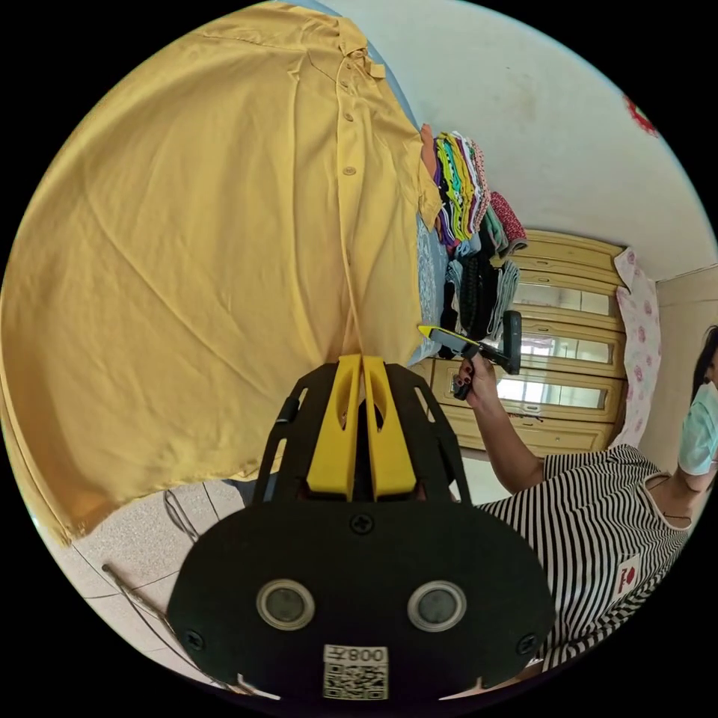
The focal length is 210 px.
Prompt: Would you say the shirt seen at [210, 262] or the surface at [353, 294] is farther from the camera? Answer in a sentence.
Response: Between the shirt seen at [210, 262] and the surface at [353, 294], the more distant from the lens is the surface at [353, 294].

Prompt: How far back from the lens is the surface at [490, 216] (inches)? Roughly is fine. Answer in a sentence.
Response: Relative to the camera, the surface at [490, 216] sits at a depth of 44 inches.

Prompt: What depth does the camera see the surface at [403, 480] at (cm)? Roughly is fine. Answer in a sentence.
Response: In this image, the depth of the surface at [403, 480] is roughly 6 centimeters.

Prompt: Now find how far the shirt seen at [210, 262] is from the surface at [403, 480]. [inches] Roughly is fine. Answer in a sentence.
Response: A straight line from the surface at [403, 480] to the shirt seen at [210, 262] would be 7 inches long.

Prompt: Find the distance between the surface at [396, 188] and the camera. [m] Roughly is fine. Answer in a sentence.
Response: From the lens, the surface at [396, 188] is about 0.40 meters away.

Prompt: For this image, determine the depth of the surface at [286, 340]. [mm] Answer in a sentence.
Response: The camera is separated from the surface at [286, 340] by 202 millimeters.

